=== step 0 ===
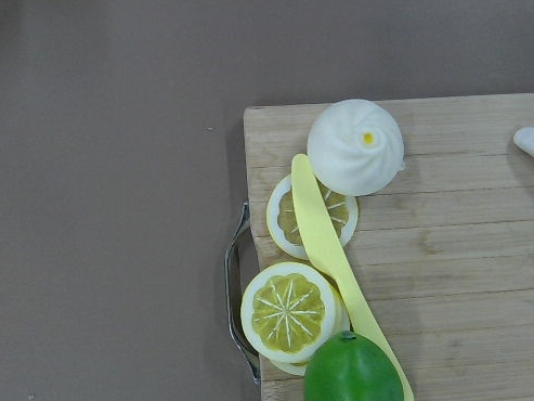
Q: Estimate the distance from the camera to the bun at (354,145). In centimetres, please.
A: 29.1
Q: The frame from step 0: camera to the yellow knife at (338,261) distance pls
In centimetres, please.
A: 31.5
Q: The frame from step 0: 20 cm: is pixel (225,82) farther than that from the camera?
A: Yep
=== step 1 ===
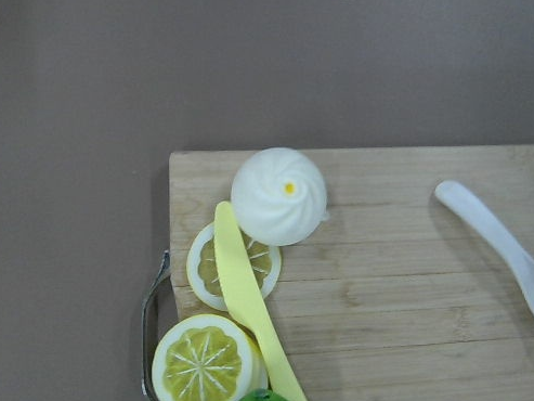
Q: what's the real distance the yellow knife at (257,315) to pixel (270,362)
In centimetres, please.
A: 2.9
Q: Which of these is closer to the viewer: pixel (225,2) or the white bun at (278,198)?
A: white bun at (278,198)
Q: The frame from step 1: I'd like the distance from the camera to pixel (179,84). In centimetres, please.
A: 35.0
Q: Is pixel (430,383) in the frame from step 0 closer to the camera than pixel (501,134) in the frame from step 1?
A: Yep
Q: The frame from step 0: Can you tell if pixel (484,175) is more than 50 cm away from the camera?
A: Nope
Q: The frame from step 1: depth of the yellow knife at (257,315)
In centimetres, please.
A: 30.6
